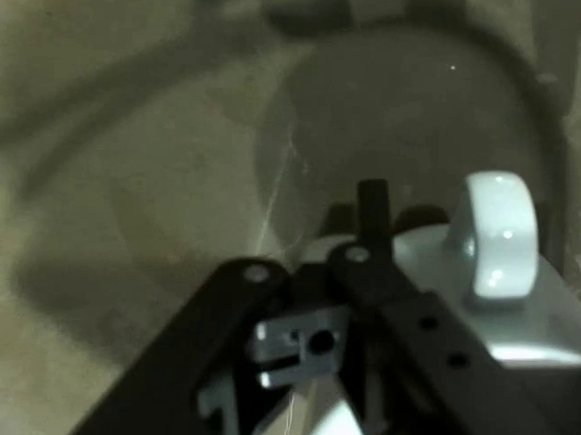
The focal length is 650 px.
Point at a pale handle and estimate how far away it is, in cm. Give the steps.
Position in the image: (492, 235)
Opposite edges: (492, 171), (492, 299)
Size in pixels = 299 − 171 = 128 px
True size ≈ 2.8 cm
Distance from the camera = focal length × true size ÷ size in pixels = 650 × 2.8 ÷ 128 = 14.2 cm
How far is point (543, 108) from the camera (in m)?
0.192
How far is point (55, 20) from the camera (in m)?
0.179
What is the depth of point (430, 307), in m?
0.100
